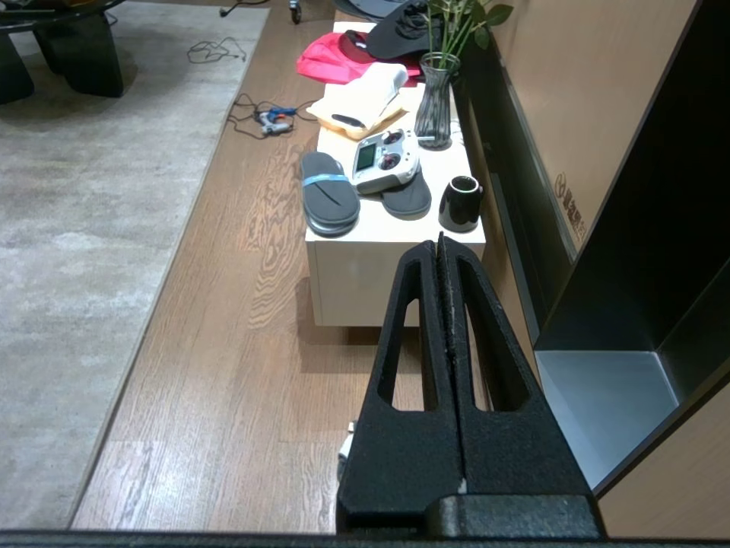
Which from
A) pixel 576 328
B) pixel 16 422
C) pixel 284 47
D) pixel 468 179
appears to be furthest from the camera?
pixel 284 47

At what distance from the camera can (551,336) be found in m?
0.847

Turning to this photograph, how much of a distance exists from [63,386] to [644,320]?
1.310 meters

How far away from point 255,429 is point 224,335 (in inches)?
11.68

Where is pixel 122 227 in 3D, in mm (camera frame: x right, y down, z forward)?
(-783, -150, 1614)

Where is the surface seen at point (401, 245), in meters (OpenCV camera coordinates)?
(0.075, -0.062, 1.034)

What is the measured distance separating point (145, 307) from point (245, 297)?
0.272m

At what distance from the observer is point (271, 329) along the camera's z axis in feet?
4.453

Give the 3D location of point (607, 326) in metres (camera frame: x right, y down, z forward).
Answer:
(0.424, 0.091, 0.831)

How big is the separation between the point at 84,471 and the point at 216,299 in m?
0.525

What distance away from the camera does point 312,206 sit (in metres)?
1.039

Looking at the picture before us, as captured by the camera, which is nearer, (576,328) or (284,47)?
(576,328)

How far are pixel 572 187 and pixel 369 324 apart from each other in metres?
0.631

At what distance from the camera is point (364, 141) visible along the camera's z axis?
117.2 cm

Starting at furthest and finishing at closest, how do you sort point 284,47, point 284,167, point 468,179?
point 284,47 > point 284,167 > point 468,179

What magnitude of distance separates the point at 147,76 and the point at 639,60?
2266mm

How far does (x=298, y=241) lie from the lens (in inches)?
62.73

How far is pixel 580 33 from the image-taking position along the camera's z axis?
0.718 m

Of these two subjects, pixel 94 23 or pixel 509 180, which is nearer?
pixel 509 180

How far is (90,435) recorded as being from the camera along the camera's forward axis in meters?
1.148

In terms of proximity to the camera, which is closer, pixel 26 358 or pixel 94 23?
pixel 26 358

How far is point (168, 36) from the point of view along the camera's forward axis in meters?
2.566

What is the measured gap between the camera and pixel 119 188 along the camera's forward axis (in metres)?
1.745
